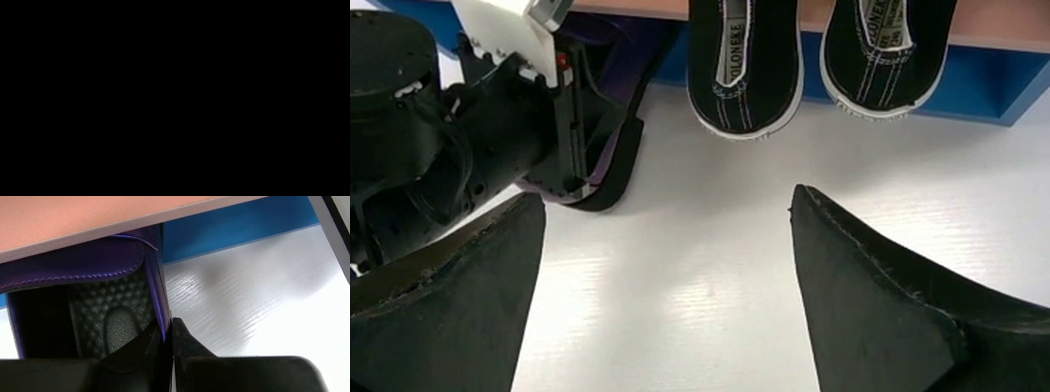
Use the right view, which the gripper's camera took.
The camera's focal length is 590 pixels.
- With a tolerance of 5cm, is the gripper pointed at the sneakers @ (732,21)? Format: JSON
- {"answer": false}
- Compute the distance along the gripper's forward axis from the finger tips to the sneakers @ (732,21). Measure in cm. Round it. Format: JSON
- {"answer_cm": 15}
